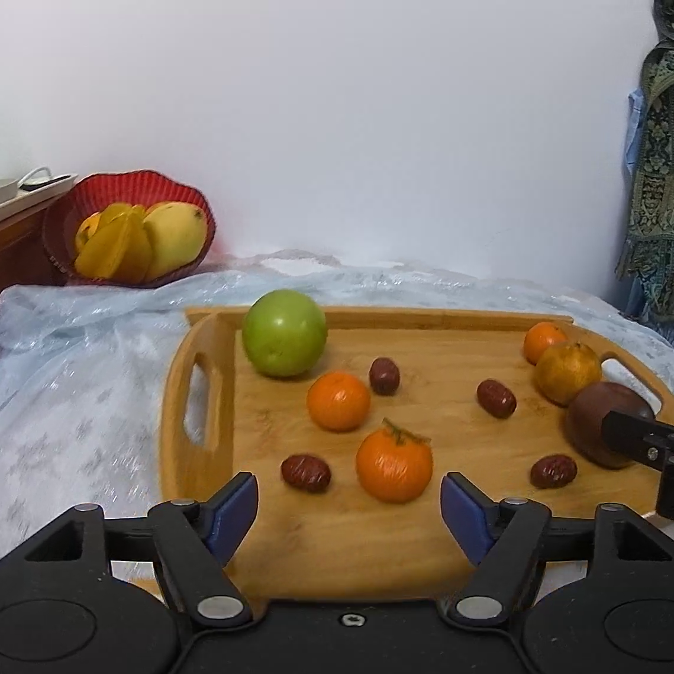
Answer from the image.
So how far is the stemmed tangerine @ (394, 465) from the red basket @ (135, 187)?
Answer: approx 52.8 cm
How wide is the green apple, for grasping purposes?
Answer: Approximately 5.7 cm.
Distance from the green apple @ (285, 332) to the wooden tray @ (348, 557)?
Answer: Approximately 14.6 cm.
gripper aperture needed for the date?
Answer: About 2.6 cm.
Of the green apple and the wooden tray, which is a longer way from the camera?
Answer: The green apple is further away.
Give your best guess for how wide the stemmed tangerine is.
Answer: Maybe 4.0 cm.
